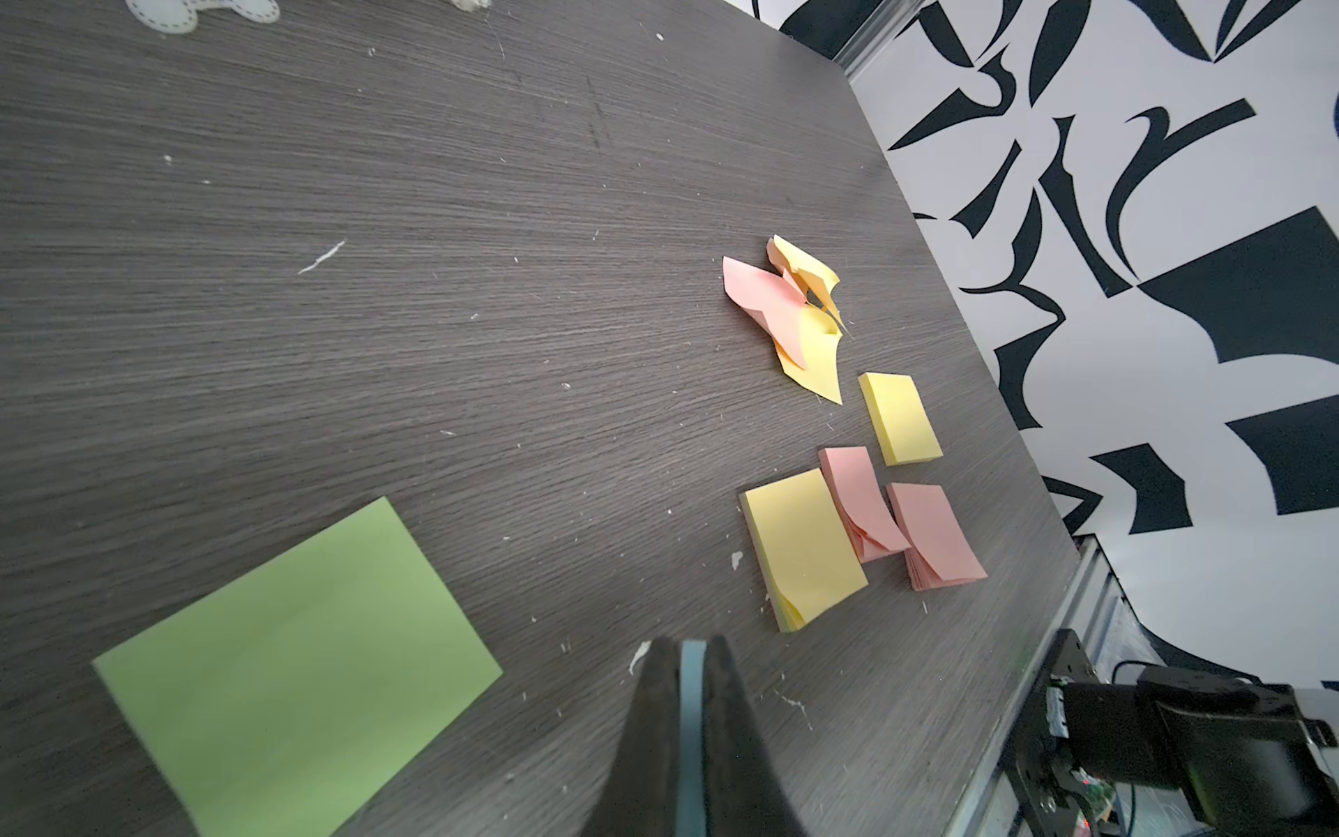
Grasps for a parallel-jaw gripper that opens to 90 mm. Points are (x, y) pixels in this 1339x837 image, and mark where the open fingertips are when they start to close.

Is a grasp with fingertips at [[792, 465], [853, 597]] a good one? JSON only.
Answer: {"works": true}

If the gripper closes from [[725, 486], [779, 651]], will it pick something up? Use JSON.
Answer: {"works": false, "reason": "slips"}

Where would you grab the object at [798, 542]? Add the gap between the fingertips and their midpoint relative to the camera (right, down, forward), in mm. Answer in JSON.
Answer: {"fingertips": [[801, 460], [857, 597]], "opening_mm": 90, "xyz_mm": [99, 78, 315]}

